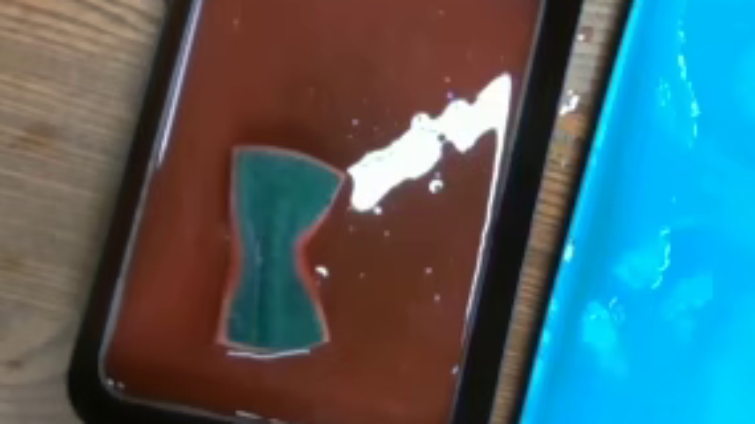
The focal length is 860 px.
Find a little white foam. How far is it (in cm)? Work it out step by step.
Pixel: (422, 147)
Opposite edges: (353, 187), (509, 97)
Apparent size = √((509 − 353)² + (187 − 97)²) = 180 px
Physical size ≈ 9.1 cm
Depth = focal length × physical size / apparent size = 860 × 9.1 / 180 = 43.5 cm
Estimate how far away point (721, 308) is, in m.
0.453
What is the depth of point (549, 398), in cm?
43.4
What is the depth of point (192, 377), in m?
0.406
